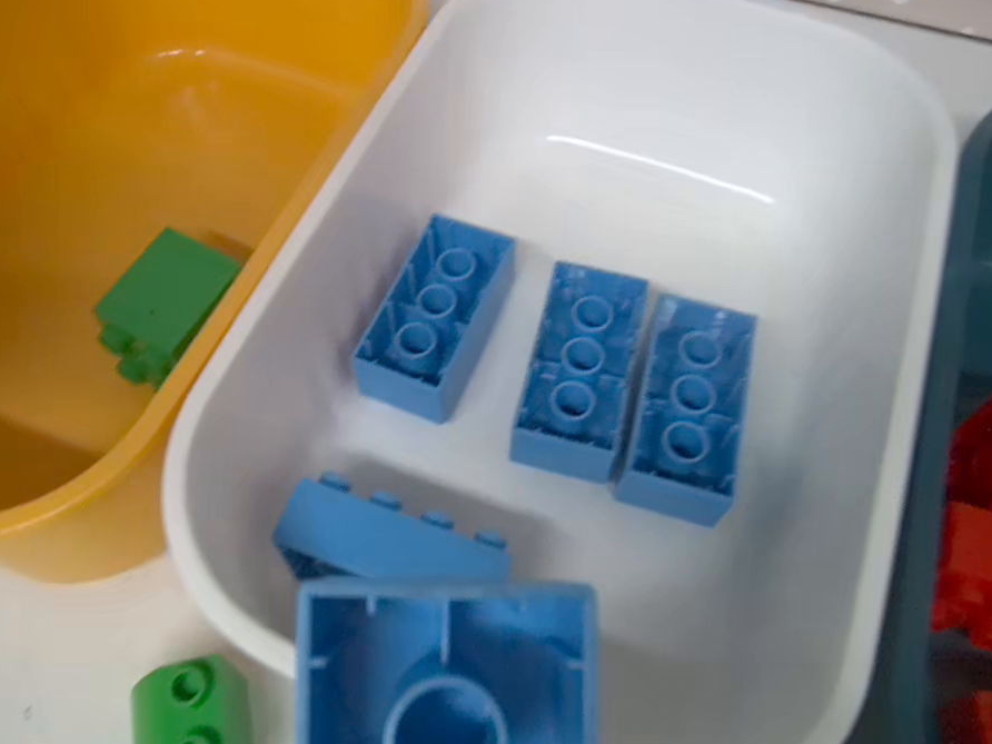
direction to move the yellow tub at (138, 79) to reach the white container at (642, 121), left or right: right
Horizontal move in the image needed to bring the white container at (642, 121) to the green lego at (152, 311): left.
If the yellow tub at (138, 79) were picked up and set down at the blue brick at (427, 334), it would have traveled across the image to the right.
The way the green lego at (152, 311) must go, vertically in the frame, to land at the yellow tub at (138, 79) is up.
